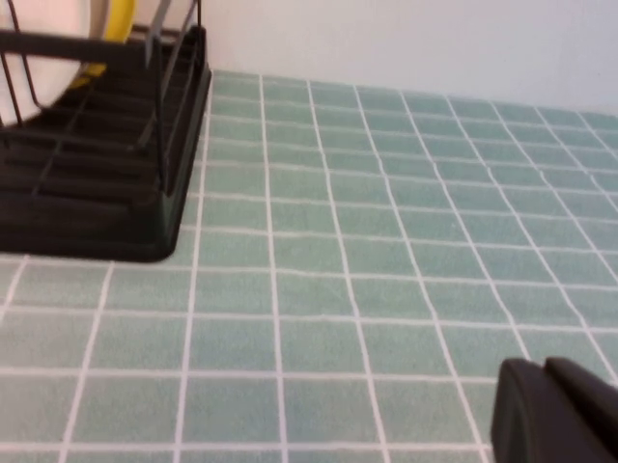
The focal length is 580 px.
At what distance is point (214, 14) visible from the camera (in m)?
0.418

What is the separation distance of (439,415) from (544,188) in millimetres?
206

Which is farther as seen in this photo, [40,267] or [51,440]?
[40,267]

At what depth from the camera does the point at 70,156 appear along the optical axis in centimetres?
29.9

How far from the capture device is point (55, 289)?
270 mm

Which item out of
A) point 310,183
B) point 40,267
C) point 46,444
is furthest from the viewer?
point 310,183

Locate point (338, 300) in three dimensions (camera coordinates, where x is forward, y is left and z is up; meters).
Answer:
(0.289, -0.018, -0.031)

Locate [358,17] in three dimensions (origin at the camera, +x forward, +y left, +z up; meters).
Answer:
(0.427, -0.042, 0.161)

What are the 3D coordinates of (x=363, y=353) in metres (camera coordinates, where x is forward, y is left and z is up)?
(0.266, -0.028, -0.053)

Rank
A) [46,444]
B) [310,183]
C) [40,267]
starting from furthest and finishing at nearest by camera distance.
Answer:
1. [310,183]
2. [40,267]
3. [46,444]

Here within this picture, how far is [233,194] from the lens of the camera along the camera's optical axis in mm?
341

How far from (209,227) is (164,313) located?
64 mm

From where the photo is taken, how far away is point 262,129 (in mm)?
397

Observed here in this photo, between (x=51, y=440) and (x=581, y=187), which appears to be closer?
(x=51, y=440)

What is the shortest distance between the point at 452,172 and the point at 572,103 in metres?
0.166

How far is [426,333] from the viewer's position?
0.280 metres

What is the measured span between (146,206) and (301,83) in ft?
0.720

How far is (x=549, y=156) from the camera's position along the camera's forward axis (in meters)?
0.421

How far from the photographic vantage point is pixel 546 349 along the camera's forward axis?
0.282 metres

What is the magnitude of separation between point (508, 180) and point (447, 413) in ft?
0.646

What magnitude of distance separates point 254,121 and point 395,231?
134mm

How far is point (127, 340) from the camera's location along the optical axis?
0.255m

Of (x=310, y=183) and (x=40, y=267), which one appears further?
(x=310, y=183)
